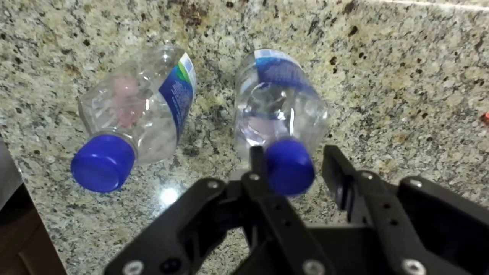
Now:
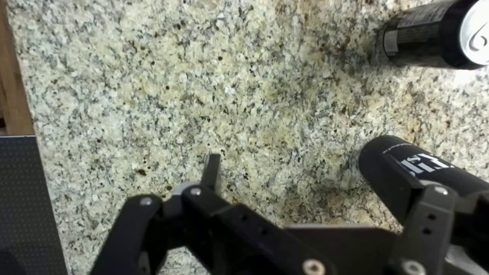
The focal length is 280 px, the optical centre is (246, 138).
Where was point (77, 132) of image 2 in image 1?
out of view
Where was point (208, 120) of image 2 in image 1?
out of view
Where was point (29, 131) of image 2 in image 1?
out of view
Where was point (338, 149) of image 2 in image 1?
out of view
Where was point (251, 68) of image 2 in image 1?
out of view
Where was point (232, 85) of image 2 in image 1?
out of view
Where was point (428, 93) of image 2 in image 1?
out of view
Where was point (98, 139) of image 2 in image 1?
out of view
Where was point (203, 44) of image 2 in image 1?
out of view
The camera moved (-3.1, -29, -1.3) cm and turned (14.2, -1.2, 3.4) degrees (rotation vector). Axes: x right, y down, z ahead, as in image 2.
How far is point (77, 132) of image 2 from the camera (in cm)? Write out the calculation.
In image 1: out of view, so can't triangulate
Depth by eye ≈ 36.0 cm
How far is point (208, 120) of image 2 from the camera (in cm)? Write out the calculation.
In image 1: out of view, so can't triangulate
Depth by eye ≈ 36.1 cm
